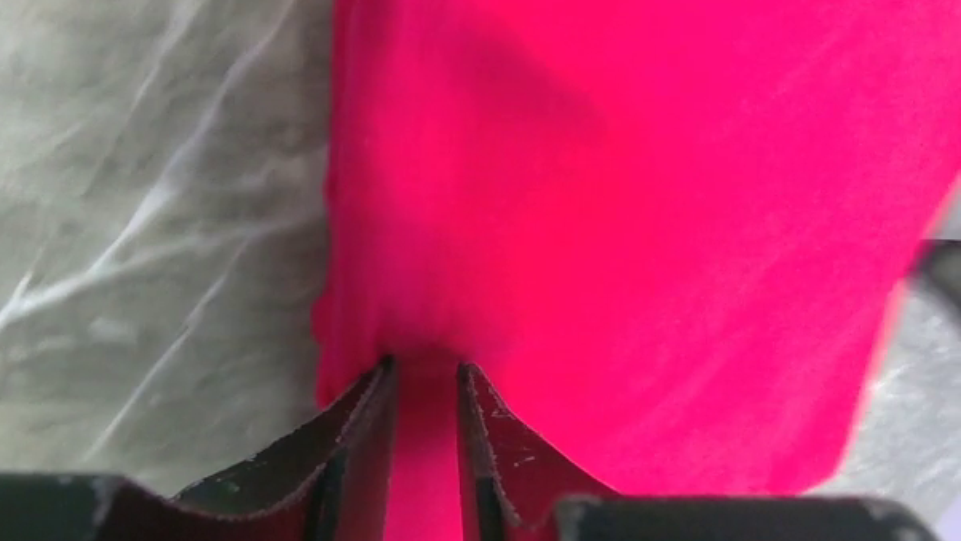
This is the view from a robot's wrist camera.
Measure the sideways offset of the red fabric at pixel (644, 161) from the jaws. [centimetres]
5.5 to the right
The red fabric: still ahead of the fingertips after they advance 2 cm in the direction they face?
Yes
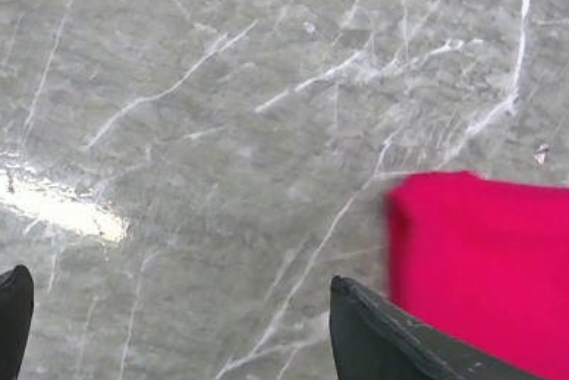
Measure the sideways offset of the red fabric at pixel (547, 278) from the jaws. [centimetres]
21.9 to the right
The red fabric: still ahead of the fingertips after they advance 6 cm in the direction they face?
Yes
